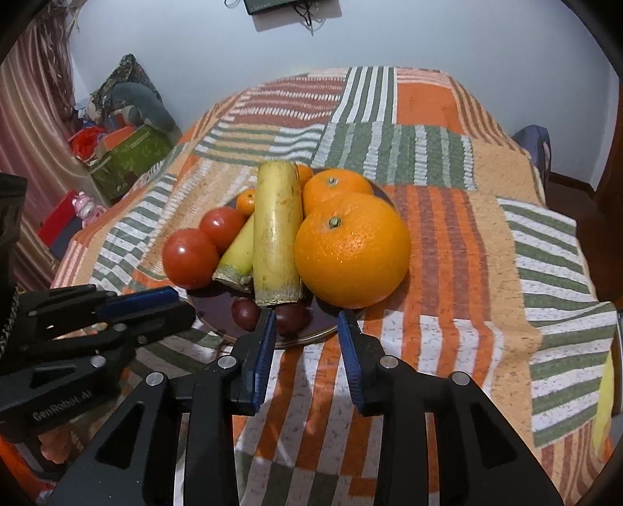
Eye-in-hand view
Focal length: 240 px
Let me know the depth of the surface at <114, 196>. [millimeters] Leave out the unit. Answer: 1169
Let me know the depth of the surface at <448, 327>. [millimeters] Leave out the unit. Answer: 127
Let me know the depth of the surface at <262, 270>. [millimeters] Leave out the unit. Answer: 150
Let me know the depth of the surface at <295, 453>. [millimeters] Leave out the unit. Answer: 97
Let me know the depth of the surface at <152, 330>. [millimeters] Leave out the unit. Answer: 97
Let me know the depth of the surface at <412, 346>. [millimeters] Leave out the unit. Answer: 126
